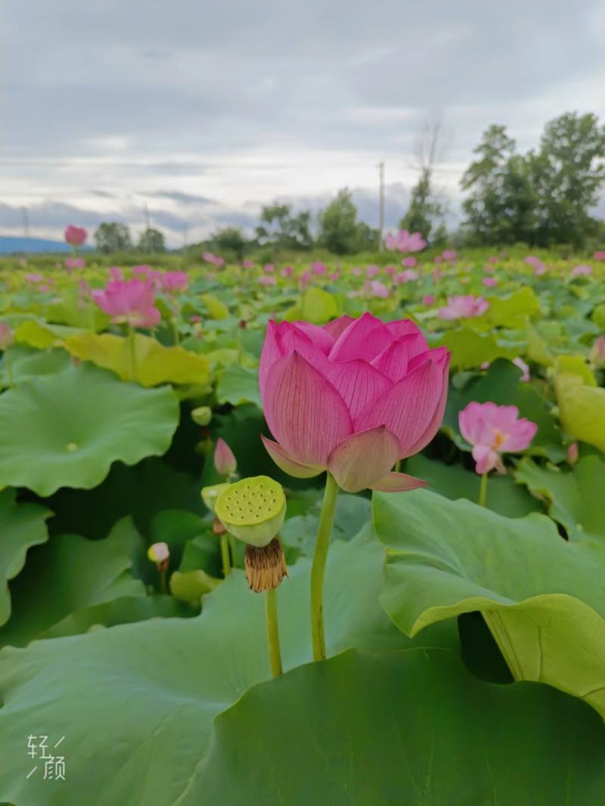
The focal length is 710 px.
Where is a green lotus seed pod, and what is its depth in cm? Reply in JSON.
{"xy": [252, 509], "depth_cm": 58.5}
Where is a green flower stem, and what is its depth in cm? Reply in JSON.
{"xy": [322, 567], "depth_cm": 60.5}
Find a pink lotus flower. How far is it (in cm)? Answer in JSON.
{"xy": [351, 399], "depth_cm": 56.6}
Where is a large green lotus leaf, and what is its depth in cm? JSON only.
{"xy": [145, 359], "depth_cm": 177.9}
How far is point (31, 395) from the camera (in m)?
1.577
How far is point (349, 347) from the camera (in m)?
0.613
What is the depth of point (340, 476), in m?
0.572
